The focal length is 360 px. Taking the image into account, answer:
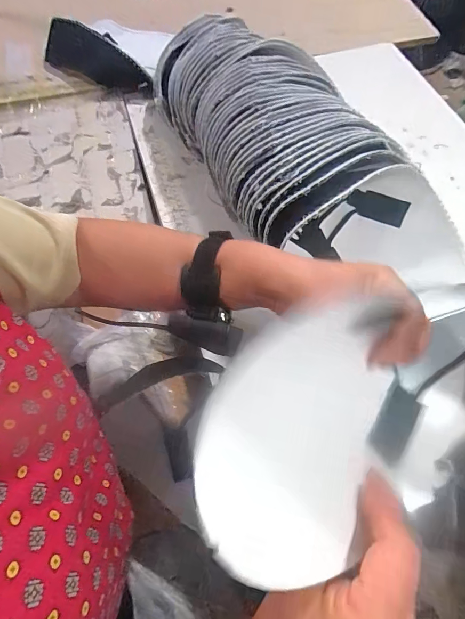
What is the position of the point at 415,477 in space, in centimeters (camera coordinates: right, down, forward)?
(13.4, 12.3, 26.4)

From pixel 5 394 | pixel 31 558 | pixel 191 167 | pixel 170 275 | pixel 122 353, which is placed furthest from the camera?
pixel 191 167

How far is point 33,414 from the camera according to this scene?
236mm

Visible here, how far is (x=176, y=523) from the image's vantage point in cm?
39.0

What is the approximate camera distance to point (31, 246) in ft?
0.956

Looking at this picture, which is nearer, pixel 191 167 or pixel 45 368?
pixel 45 368

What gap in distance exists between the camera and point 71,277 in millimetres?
332

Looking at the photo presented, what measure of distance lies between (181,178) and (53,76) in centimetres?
31.5

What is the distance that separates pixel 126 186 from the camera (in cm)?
56.2

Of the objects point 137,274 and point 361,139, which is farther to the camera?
point 361,139

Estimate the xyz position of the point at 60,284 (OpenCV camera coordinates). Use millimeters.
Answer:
(-153, -23, 321)

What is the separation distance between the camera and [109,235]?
0.342 metres

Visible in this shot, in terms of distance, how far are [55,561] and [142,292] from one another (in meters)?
0.208

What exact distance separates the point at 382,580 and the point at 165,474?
0.276 metres

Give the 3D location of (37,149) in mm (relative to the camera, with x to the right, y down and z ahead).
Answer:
(-310, -255, 573)

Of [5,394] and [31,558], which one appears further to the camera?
[5,394]

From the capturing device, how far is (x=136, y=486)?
403 mm

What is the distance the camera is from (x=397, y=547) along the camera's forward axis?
0.188 m

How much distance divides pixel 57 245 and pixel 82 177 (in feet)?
0.969

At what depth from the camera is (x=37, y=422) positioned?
0.236 metres

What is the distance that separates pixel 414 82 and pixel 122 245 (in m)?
0.628

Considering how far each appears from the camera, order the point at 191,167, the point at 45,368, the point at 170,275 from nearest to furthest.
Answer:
the point at 45,368
the point at 170,275
the point at 191,167

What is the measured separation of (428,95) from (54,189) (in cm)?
64.3
